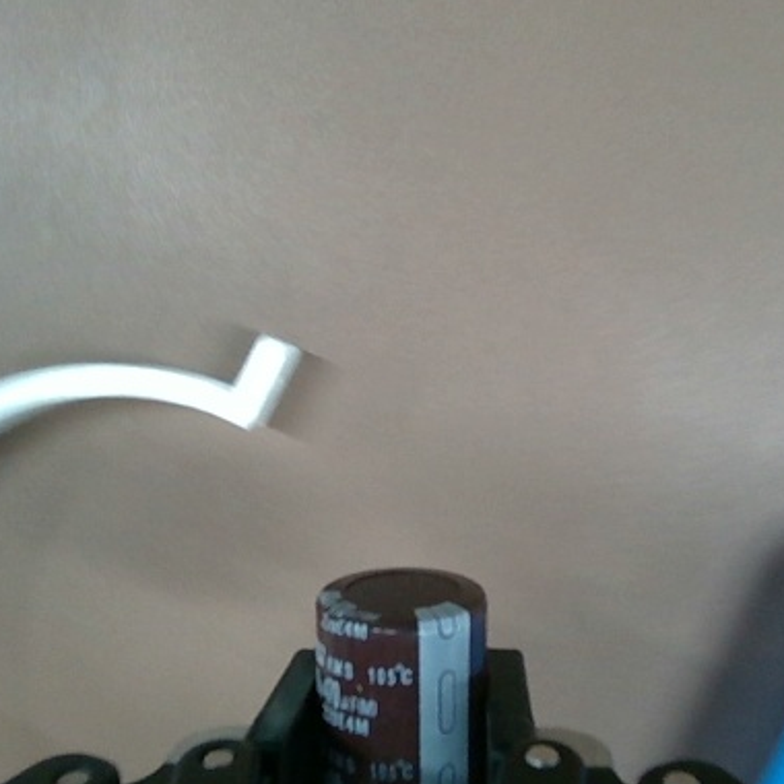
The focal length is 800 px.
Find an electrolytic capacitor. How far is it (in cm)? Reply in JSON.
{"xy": [390, 714], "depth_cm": 12.8}
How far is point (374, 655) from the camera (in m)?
0.13
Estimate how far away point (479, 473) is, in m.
0.25
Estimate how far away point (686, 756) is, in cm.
26.1
